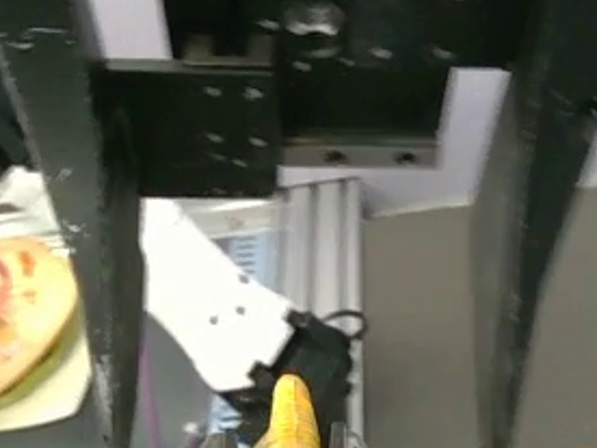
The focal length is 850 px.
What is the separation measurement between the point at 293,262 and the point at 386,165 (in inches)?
22.71

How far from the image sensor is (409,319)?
0.738m

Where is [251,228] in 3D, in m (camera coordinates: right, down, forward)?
(-0.047, 0.006, 0.863)

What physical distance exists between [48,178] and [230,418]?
545 millimetres

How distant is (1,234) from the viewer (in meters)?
0.941

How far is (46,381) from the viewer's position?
755mm

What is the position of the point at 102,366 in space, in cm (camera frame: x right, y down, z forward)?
(-4.6, 3.3, 19.5)

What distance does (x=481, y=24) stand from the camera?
0.198m

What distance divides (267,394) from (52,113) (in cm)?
37.9

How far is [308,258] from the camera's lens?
81.6 cm

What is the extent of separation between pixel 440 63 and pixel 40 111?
0.301 ft

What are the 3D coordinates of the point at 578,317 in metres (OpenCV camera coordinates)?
(0.233, 0.078, 0.698)

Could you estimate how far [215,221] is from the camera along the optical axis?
87.9cm

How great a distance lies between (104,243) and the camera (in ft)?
0.633

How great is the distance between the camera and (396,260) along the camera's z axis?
0.791 meters

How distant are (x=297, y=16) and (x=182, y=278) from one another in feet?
1.115

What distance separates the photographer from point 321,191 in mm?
877

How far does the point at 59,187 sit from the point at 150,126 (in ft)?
0.123
